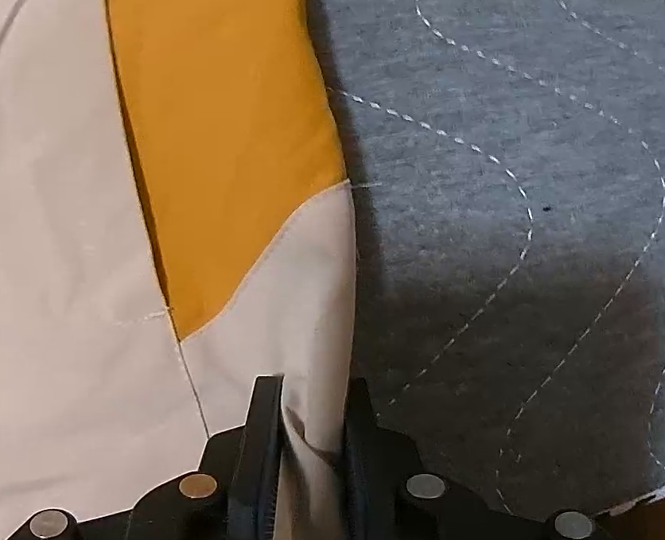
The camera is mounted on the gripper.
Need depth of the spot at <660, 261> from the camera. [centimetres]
14
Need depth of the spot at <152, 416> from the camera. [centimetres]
14
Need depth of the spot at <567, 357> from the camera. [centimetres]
14
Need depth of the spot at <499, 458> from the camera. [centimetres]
14
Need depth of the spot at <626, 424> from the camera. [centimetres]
14
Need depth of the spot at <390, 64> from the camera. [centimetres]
15
